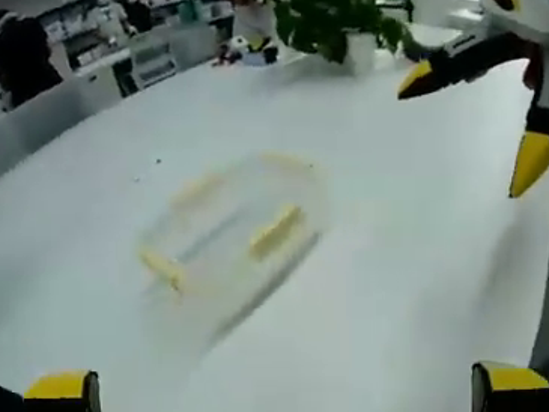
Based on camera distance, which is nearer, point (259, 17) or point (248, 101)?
point (248, 101)

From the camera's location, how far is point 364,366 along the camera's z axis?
22.6 cm

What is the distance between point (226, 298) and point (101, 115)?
886mm

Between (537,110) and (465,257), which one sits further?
(465,257)

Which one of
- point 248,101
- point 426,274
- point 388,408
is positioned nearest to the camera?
point 388,408

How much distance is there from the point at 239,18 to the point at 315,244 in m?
1.449

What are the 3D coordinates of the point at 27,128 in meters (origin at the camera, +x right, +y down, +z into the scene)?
(-0.798, -0.264, 0.784)

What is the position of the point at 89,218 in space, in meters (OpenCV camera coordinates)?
(-0.293, 0.016, 0.446)

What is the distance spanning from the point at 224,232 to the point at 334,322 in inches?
6.80

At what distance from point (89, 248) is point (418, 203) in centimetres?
43.9

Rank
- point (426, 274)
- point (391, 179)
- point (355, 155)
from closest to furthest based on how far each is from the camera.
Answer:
point (426, 274)
point (391, 179)
point (355, 155)

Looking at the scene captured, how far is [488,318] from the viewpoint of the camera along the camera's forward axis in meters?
0.232

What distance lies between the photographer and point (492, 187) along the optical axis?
36.9 centimetres

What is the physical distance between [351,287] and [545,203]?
1.044 feet

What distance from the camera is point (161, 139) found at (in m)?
0.627

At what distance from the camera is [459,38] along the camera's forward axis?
236 mm

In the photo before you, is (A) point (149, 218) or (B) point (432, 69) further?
(A) point (149, 218)

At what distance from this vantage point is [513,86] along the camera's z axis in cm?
68.5

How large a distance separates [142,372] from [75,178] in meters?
0.490

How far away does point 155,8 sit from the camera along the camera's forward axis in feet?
13.465

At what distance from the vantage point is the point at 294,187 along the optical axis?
426mm

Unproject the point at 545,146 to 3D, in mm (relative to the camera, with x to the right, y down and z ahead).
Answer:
(177, -43, 151)

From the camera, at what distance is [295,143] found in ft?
1.703
